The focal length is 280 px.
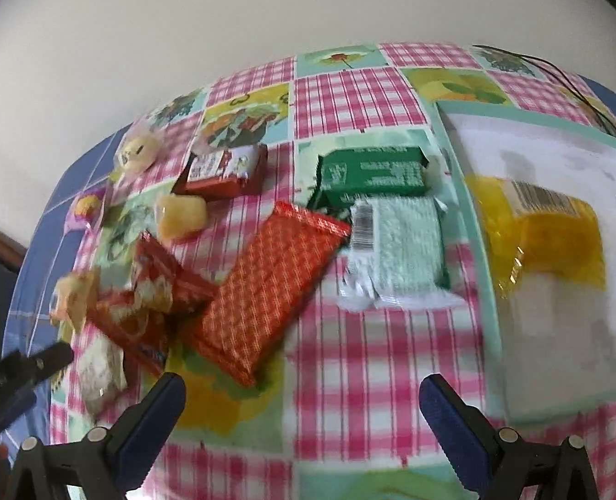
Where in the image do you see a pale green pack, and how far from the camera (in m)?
(400, 249), 0.141 m

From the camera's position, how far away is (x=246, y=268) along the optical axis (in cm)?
17.9

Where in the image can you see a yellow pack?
[538, 230]

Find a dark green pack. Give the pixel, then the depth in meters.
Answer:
[373,173], 0.173 meters

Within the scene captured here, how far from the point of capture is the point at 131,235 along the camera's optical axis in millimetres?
249

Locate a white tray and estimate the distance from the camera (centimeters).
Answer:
(464, 189), 14.8 centimeters

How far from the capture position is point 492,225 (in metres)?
0.127

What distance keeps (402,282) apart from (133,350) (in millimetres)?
172

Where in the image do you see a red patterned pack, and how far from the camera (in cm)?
(272, 285), 16.8 cm

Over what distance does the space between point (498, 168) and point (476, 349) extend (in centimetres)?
14.3

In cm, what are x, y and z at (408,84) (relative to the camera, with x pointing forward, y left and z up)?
(25.2, -10.7, 18.3)

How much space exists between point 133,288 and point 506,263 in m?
0.216

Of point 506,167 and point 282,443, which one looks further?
point 506,167

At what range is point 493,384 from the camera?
0.381 ft

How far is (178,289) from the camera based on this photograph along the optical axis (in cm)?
16.9

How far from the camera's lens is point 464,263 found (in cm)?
15.6

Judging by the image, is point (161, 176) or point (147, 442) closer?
point (147, 442)

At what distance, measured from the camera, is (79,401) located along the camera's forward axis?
171mm

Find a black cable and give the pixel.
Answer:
[570,84]

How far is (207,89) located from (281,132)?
0.208 meters

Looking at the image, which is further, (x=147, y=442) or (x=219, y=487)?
(x=219, y=487)

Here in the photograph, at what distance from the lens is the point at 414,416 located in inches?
4.79

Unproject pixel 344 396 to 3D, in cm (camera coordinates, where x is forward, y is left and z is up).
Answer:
(13.6, -2.1, -7.8)
